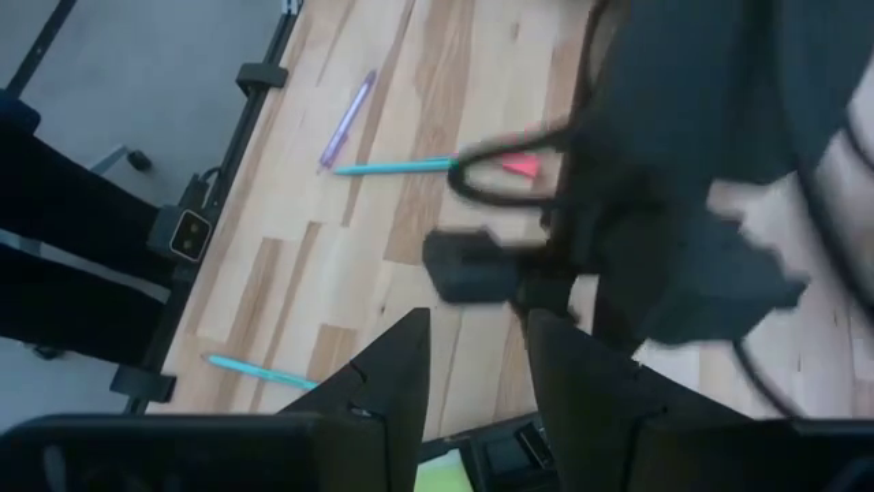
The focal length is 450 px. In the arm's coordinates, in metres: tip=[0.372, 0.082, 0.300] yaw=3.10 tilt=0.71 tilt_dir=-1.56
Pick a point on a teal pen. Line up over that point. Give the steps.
Teal pen: pixel (226, 362)
Where the gripper would land: (466, 386)
Gap right in the image ≈ -0.229 m
Gap up in the image ≈ 0.021 m
Image right, in the arm's axes = (cos(yaw), sin(yaw)) = (cos(3.10), sin(3.10)) = (-0.999, 0.042)
Image up, in the arm's axes = (-sin(yaw), cos(yaw)) = (-0.042, -0.999)
Move = gap right · image right + gap up · image up = -0.229 · (-0.999, 0.042) + 0.021 · (-0.042, -0.999) = (0.228, -0.031) m
New position = tip + move = (0.372, 0.082) + (0.228, -0.031) = (0.600, 0.051) m
Length of the move = √(0.228² + (-0.031)²) = 0.230 m
Lined up before moving (within 0.02 m)? 0.230 ≥ 0.02, so no
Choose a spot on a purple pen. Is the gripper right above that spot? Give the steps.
Purple pen: pixel (337, 138)
Where the gripper would land: (466, 386)
Gap right in the image ≈ -0.138 m
Gap up in the image ≈ 0.263 m
Image right, in the arm's axes = (cos(yaw), sin(yaw)) = (cos(3.10), sin(3.10)) = (-0.999, 0.042)
Image up, in the arm's axes = (-sin(yaw), cos(yaw)) = (-0.042, -0.999)
Move = gap right · image right + gap up · image up = -0.138 · (-0.999, 0.042) + 0.263 · (-0.042, -0.999) = (0.127, -0.269) m
New position = tip + move = (0.372, 0.082) + (0.127, -0.269) = (0.499, -0.187) m
Length of the move = √(0.127² + (-0.269)²) = 0.297 m
Lined up (within 0.02 m)? 0.297 ≥ 0.02, so no
